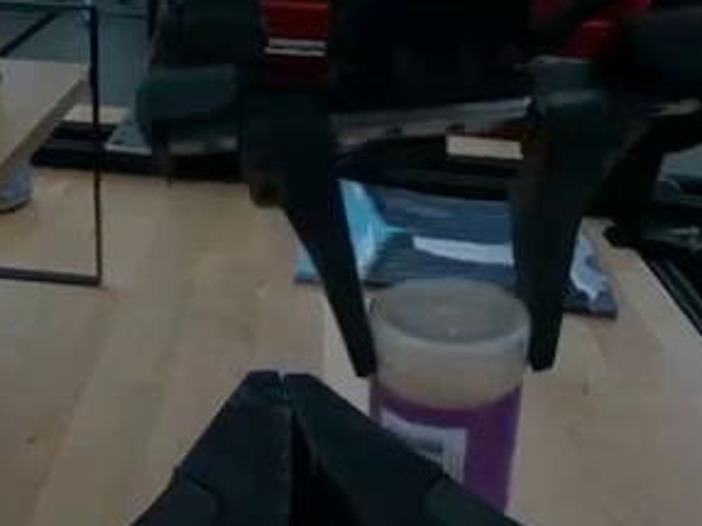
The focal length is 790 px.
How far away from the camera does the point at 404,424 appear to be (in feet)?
0.791

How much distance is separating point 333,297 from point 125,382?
0.218 metres

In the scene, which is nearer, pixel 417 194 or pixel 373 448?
pixel 373 448

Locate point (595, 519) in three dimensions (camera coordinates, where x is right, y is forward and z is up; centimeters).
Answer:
(11.1, 38.7, -11.9)

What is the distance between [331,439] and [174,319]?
420mm

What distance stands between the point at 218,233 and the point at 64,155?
0.186 metres

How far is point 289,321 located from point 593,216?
33.2 centimetres

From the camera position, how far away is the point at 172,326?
48.0 centimetres

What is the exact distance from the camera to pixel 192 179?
26.95 inches

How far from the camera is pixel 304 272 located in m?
0.557

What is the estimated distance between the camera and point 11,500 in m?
0.336

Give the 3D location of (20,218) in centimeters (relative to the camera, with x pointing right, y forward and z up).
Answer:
(-25.5, 58.2, 3.4)

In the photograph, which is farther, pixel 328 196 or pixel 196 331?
pixel 196 331

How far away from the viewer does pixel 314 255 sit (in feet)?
0.824

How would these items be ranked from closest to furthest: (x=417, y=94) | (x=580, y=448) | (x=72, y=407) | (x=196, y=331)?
1. (x=417, y=94)
2. (x=72, y=407)
3. (x=580, y=448)
4. (x=196, y=331)

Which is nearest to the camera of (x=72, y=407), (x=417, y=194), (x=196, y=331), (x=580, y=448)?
(x=72, y=407)

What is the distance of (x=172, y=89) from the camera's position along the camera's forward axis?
0.241 meters

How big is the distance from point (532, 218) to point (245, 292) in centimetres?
30.4

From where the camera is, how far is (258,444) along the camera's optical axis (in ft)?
0.268

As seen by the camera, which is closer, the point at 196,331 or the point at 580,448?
the point at 580,448

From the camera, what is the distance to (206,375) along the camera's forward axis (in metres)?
0.442

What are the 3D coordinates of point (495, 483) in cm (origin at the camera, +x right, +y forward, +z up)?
(4.3, 25.5, -6.8)

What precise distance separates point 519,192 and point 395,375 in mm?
80
